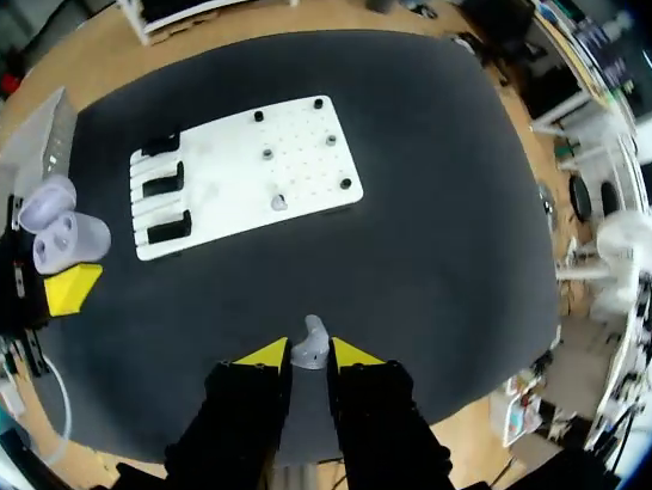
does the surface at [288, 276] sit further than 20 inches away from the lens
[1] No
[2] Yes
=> 1
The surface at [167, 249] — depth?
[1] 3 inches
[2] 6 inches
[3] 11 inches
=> 3
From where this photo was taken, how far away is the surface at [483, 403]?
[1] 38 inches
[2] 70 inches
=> 1
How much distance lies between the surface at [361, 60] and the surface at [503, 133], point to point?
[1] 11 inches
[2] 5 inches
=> 1
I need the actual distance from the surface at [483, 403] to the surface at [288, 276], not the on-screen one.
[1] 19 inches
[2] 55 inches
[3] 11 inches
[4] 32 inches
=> 2
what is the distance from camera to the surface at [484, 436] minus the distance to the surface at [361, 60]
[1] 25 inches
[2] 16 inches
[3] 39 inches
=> 1
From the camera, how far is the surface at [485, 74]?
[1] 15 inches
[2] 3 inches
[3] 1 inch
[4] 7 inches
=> 1
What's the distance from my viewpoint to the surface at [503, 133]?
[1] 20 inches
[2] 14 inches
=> 2
